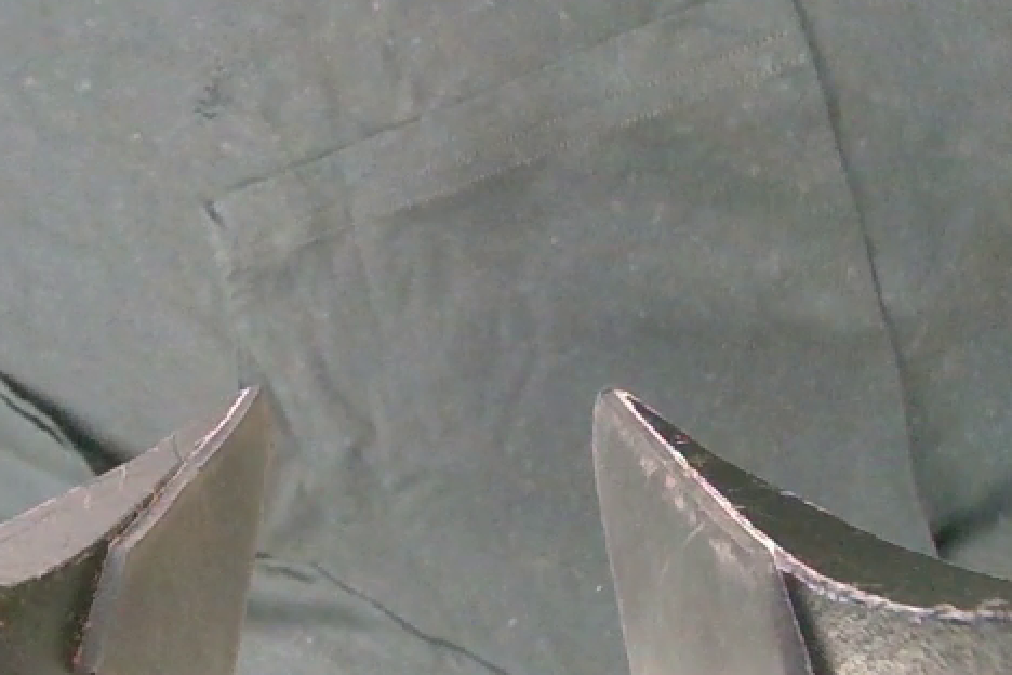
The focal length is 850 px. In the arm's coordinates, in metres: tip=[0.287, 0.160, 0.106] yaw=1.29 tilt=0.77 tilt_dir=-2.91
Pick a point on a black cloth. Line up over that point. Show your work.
Black cloth: at (61, 20)
Where the gripper would land: (582, 303)
Error right in the picture ≈ -0.180 m
Error up in the picture ≈ 0.081 m
Picture right, in the arm's axes = (cos(yaw), sin(yaw)) = (cos(1.29), sin(1.29)) = (0.277, 0.961)
Picture up, in the arm's axes = (-sin(yaw), cos(yaw)) = (-0.961, 0.277)
Move = error right × picture right + error up × picture up = -0.180 × (0.277, 0.961) + 0.081 × (-0.961, 0.277) = (-0.128, -0.151) m
Goal = tip + move = (0.287, 0.160) + (-0.128, -0.151) = (0.159, 0.009) m
Length of the move = √((-0.128)² + (-0.151)²) = 0.198 m
Already lined up (within 0.02 m)? 0.198 ≥ 0.02, so no
